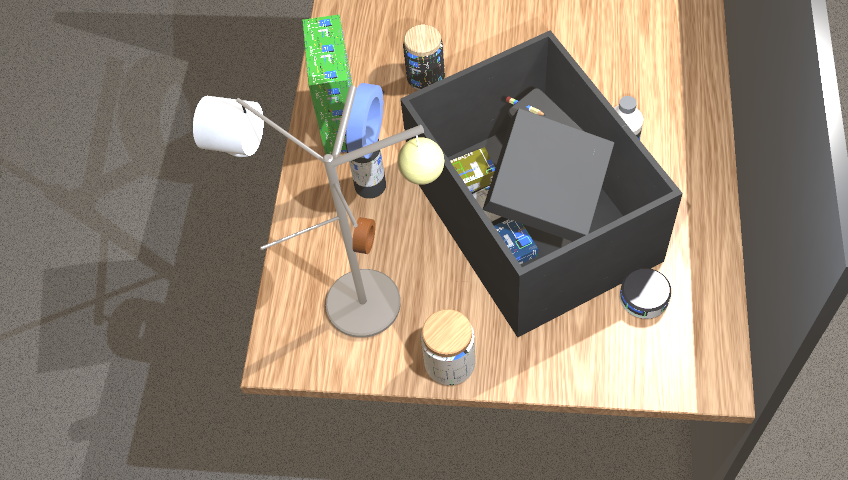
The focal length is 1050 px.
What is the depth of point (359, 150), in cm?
145.3
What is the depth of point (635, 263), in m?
1.80
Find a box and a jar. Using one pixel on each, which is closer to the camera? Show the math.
Box: at (548, 176), depth ≈ 171.5 cm
Jar: at (423, 56), depth ≈ 199.6 cm
Compare the depths: 171.5 < 199.6
Closer: box
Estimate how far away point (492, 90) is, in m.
1.90
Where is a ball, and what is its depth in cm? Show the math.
Position in the image: (420, 161)
Edge pixels: (397, 161), (443, 161)
Apparent span = 443 − 397 = 46 px
Actual span ≈ 6.4 cm
Depth = focal length × actual span ÷ apparent span = 1050 × 6.4 ÷ 46 = 146.1 cm
